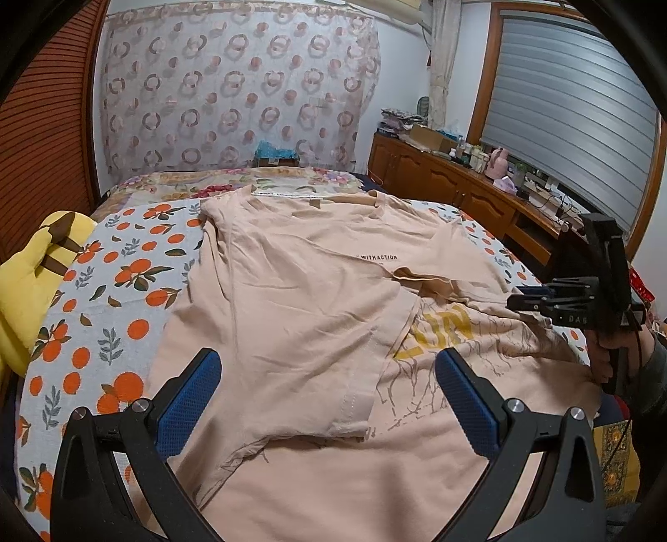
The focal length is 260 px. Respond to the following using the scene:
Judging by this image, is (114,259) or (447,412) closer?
(447,412)

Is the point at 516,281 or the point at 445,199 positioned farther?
the point at 445,199

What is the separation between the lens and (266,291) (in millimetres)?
213

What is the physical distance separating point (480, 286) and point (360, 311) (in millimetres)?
165

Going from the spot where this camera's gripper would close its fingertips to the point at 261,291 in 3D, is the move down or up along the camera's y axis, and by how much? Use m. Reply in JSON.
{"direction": "up", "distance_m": 0.026}

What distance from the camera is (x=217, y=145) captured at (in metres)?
1.696

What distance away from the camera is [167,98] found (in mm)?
1277

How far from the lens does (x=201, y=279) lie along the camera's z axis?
0.198 m

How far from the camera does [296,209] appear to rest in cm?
34.9

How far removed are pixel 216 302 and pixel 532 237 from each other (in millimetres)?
1424

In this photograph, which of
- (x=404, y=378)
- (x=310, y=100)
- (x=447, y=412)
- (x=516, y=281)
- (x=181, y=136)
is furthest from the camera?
(x=310, y=100)

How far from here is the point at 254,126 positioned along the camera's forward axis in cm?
171.3

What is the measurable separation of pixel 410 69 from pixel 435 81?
1.089 ft

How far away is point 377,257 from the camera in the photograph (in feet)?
0.951

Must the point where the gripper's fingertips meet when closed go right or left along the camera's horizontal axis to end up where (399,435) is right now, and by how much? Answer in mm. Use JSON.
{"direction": "right", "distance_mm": 46}

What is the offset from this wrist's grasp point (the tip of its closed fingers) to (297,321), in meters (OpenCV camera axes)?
(-0.023, -0.004, 0.066)

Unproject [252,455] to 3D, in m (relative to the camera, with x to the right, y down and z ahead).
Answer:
(-0.043, 0.100, 0.119)

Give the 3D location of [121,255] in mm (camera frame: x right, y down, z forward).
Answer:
(-237, -29, 225)

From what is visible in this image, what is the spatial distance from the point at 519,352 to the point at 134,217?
509 millimetres

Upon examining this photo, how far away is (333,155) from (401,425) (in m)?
2.275

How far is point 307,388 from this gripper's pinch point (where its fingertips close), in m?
0.043

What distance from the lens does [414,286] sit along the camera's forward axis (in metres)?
0.252

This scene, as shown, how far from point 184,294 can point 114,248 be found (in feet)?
0.491

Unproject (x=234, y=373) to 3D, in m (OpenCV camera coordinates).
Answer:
(-0.061, 0.061, 0.155)

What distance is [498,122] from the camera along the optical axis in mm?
1373

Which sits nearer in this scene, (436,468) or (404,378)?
(436,468)

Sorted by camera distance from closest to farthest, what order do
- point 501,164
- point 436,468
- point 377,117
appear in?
point 436,468 < point 501,164 < point 377,117
